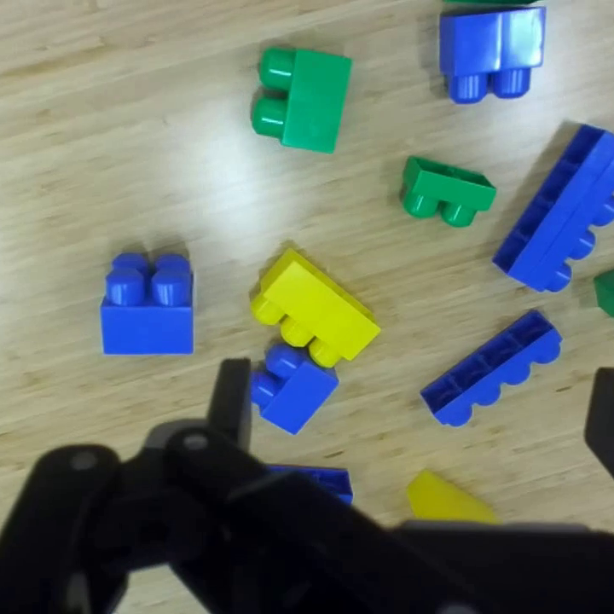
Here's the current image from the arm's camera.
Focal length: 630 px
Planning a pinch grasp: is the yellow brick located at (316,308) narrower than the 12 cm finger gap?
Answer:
yes
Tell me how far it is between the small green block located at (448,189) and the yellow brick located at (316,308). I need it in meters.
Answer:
0.134 m
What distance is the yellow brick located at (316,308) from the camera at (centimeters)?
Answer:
48.9 cm
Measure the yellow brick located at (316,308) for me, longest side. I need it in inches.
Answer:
4.0 in
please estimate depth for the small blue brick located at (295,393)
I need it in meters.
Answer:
0.521 m
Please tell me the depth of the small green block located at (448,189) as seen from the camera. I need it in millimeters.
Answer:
460 mm
